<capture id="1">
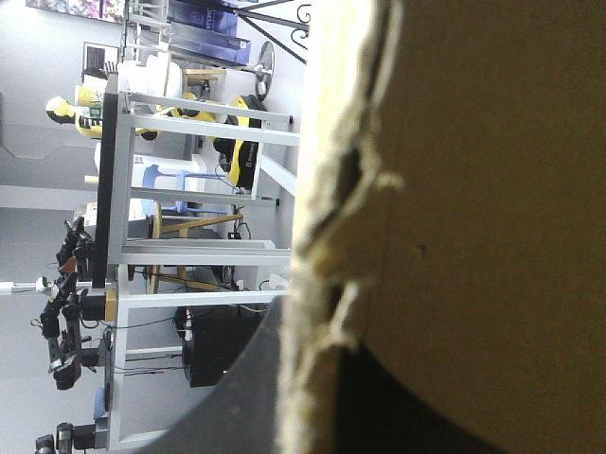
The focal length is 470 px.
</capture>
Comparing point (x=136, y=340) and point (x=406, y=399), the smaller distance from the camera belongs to point (x=406, y=399).
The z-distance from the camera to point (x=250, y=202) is 3.00 metres.
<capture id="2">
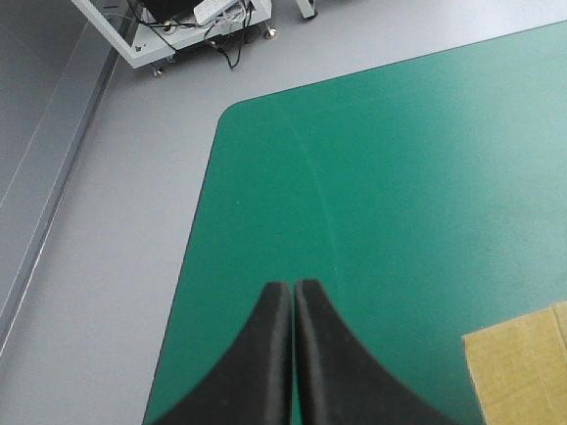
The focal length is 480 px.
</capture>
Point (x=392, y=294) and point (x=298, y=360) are 0.36 metres apart.
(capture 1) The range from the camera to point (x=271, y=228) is 2.91 metres.
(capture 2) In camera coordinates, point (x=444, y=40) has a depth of 1.63 metres.
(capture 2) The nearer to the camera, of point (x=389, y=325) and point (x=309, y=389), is point (x=309, y=389).
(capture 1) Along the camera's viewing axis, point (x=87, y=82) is 2.45 metres out.
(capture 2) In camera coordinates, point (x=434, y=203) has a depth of 0.47 metres.
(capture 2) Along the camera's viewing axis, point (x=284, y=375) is 0.09 metres out.
